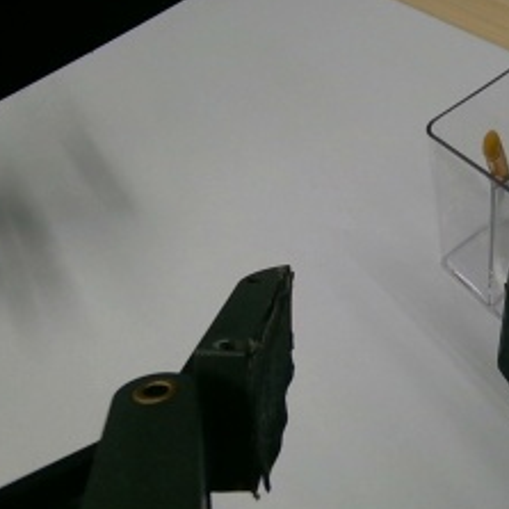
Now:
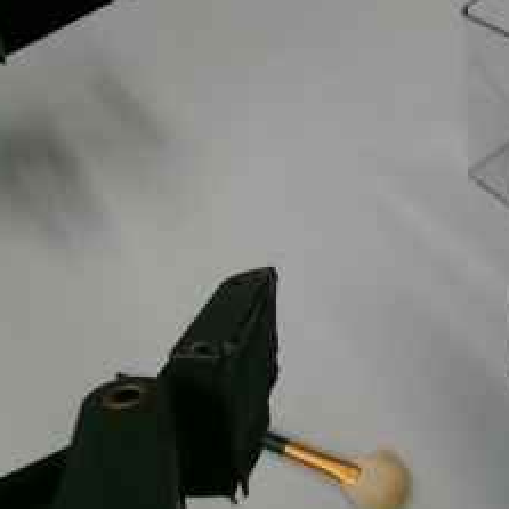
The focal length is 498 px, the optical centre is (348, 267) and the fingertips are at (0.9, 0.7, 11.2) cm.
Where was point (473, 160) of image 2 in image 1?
[445, 249]
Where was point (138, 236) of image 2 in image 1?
[106, 315]
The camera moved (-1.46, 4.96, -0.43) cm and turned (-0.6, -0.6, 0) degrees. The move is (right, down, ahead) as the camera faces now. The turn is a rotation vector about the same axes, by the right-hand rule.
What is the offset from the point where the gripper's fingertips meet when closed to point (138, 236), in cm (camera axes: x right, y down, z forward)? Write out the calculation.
Same point in image 1: (106, 315)
Lens distortion: small
Corrected for the turn = (106, 315) rotated by (0.6, 0.6, 0) degrees = (113, 310)
Disparity in y = 310 - 236 = 74 px
Pixels from centre = 310 - 267 = 43 px
Depth = (focal length * move down - pixels from centre * move ahead) / disparity = (498 * 4.96 - 43 * (-0.43)) / 74 = (2470.08 - (-18.49)) / 74 = 2488.57 / 74 = 33.6 cm
Right of the camera = (x - centre x) * depth / focal length = (138 - 348) * 33.6 / 498 = -14.2 cm
Down from the camera = (y - centre y) * depth / focal length = (236 - 267) * 33.6 / 498 = -2.1 cm
From the fingertips = (right, down, depth) - fingertips = (-14.2, -2.1, 33.6) - (0.9, 0.7, 11.2) = (-15.1, -2.8, 22.4) cm
Between the fingers? no
